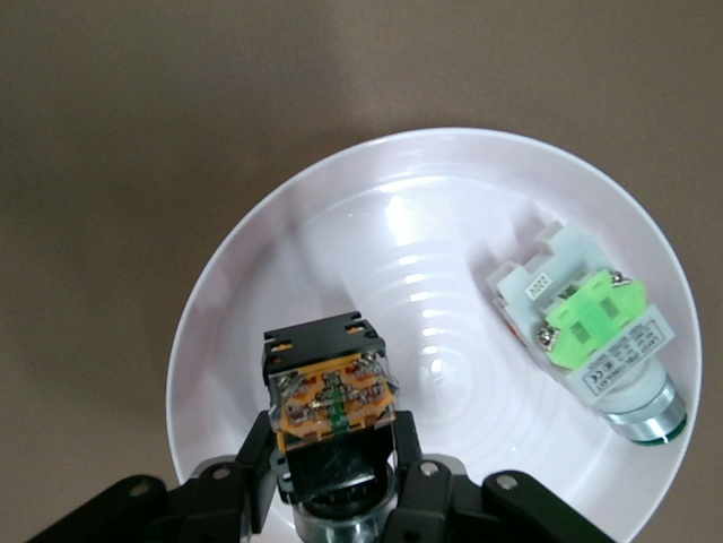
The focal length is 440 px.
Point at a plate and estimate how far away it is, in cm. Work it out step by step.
Position in the image: (392, 231)
Edge pixels: (196, 286), (701, 355)
Size in pixels = √((701 - 196)² + (355 - 286)²) = 510 px
True size ≈ 17.2 cm
Distance from the camera = focal length × true size / size in pixels = 440 × 17.2 / 510 = 14.8 cm
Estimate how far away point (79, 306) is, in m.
0.15
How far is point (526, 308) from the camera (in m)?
0.14
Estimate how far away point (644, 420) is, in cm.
14.7
